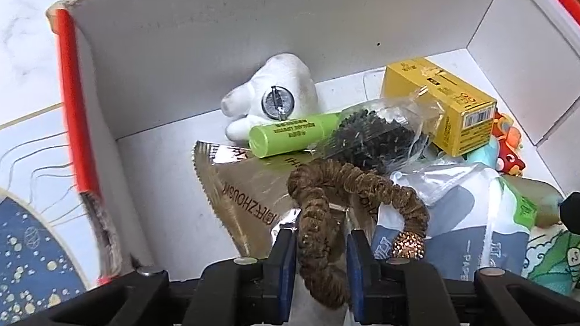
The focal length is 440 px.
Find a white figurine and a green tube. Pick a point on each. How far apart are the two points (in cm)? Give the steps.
White figurine: at (278, 91), depth ≈ 23.8 cm
Green tube: at (288, 136), depth ≈ 22.2 cm
Gap in the image plane ≈ 2.5 cm
Depth gap = 23.8 - 22.2 = 1.6 cm
Total distance = √(gap in the image plane² + depth gap²) = √(2.5² + 1.6²) = 3.0 cm
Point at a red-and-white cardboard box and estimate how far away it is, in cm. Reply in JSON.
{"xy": [152, 49], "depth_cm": 20.2}
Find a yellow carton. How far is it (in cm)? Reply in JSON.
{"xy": [469, 109], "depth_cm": 22.5}
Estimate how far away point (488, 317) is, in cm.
8.0
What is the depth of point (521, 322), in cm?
6.9
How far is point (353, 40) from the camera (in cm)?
27.1
